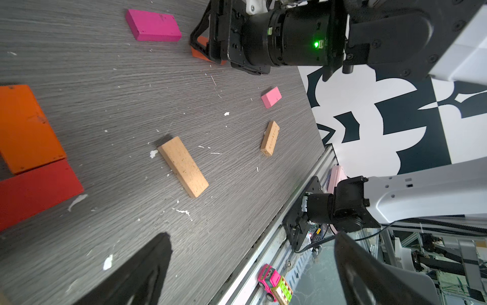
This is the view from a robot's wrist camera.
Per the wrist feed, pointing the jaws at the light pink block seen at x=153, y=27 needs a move up.
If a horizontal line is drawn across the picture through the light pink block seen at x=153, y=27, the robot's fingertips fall below it.
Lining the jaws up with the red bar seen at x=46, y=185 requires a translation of 15.6 centimetres to the left and 0.3 centimetres up.
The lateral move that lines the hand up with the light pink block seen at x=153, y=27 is 12.3 centimetres to the left.
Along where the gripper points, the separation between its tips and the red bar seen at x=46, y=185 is 4.2 centimetres.
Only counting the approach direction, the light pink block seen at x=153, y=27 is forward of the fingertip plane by 19.9 centimetres.
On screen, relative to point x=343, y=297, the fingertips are higher.
